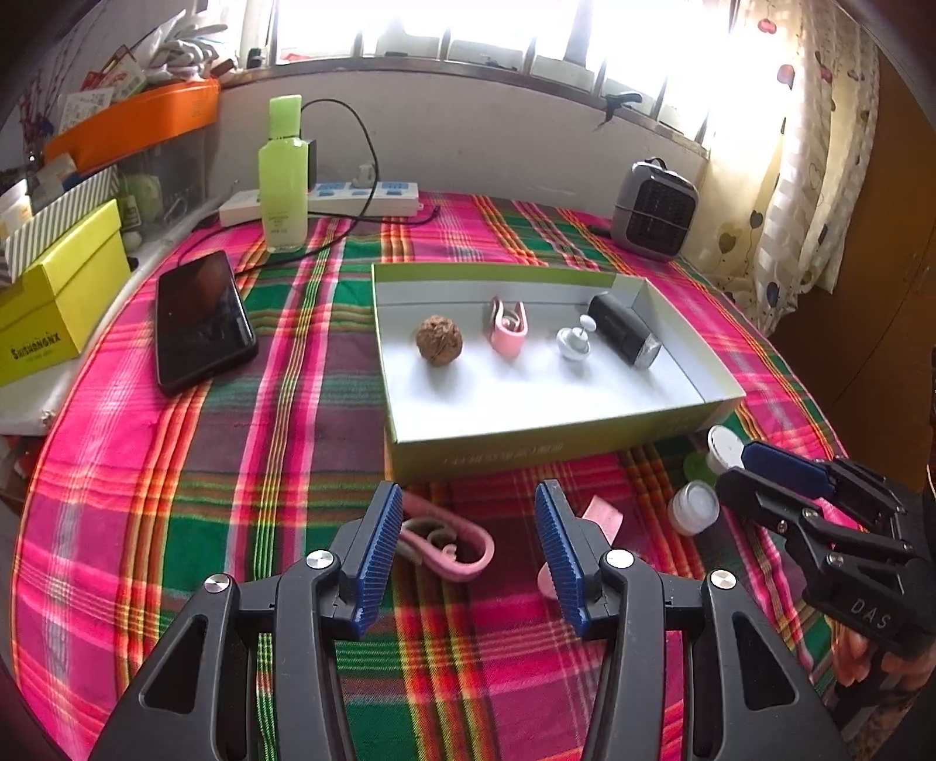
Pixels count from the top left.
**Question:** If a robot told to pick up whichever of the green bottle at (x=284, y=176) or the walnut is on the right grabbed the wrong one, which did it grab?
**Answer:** The green bottle

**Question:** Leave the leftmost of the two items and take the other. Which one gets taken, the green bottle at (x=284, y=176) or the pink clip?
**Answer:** The pink clip

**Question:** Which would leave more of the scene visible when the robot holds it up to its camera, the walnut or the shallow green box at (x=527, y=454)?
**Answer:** The walnut

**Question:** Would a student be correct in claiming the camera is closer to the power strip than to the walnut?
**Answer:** No

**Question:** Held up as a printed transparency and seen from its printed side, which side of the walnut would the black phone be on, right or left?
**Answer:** Left

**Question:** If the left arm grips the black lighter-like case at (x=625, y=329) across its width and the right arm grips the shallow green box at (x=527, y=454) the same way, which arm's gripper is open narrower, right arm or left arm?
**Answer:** Left arm

